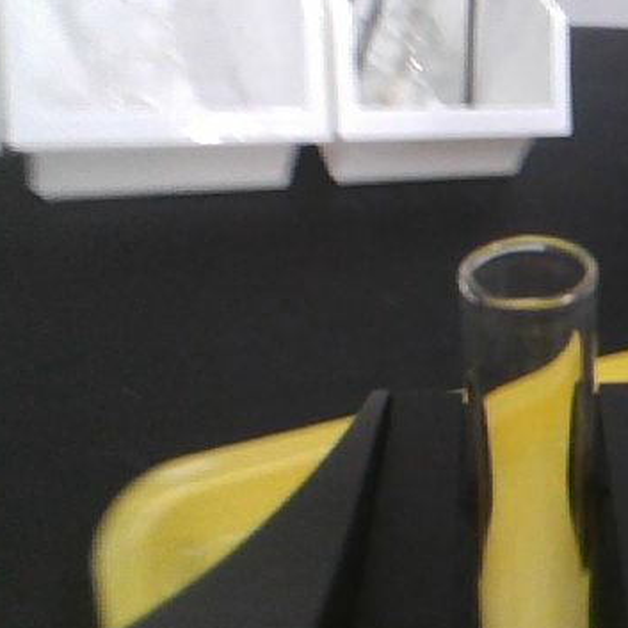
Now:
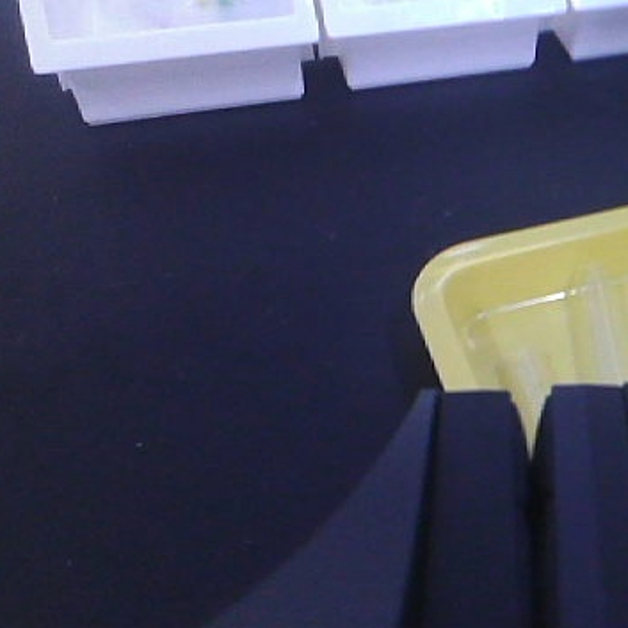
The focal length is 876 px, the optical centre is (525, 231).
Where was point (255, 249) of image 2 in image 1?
out of view
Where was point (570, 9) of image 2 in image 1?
[334, 137]
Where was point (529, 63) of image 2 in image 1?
[281, 182]
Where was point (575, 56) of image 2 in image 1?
[339, 178]
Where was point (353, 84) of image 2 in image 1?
[48, 193]
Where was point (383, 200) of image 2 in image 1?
[59, 368]
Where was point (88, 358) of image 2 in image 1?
out of view
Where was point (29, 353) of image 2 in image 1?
out of view
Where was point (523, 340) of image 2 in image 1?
hidden
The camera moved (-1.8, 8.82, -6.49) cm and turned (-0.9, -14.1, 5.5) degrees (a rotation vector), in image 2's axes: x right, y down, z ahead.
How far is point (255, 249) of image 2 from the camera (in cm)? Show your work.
Same point in image 1: out of view, so can't triangulate
Depth by eye ≈ 46.7 cm
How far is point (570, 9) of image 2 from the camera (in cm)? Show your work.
Same point in image 1: (334, 137)
Lens distortion: small
Without the rotation = (334, 137) rotated by (0.9, 14.1, -5.5) degrees = (544, 134)
Shift in y = 134 - 9 = 125 px
Pixels from centre = 134 - 231 = -97 px
Depth = (focal length × move down - pixels from centre × move ahead) / shift = (876 × 8.82 - (-97) × (-6.49)) / 125 = (7726.32 - 629.53) / 125 = 7096.79 / 125 = 56.8 cm
